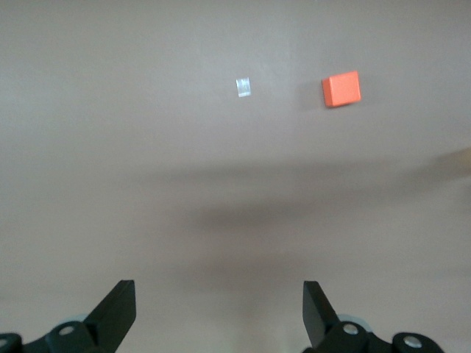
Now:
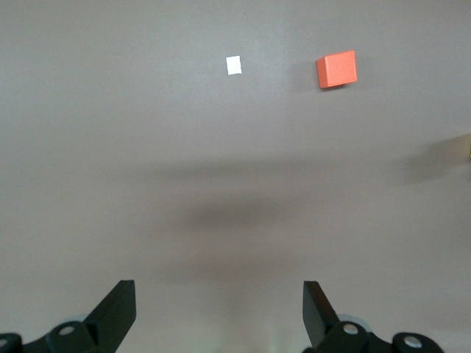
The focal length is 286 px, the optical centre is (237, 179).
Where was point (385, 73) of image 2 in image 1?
[387, 91]
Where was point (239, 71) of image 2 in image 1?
[249, 92]
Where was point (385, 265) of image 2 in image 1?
[392, 274]
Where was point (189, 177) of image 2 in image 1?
[202, 192]
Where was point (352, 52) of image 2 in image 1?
[355, 73]
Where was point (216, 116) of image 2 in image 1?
[228, 134]
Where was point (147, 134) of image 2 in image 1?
[163, 152]
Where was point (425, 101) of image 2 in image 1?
[426, 117]
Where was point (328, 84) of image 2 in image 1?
[333, 103]
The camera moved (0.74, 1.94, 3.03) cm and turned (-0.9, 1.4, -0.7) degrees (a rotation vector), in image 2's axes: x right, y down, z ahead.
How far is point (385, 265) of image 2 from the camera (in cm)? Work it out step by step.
Same point in image 1: (392, 274)
Lens distortion: small
Corrected for the turn = (392, 274) rotated by (0.9, -1.4, 0.7) degrees = (381, 270)
Parallax in y = 270 − 265 = 5 px, too small to triangulate
Depth by eye ≈ 61.0 cm
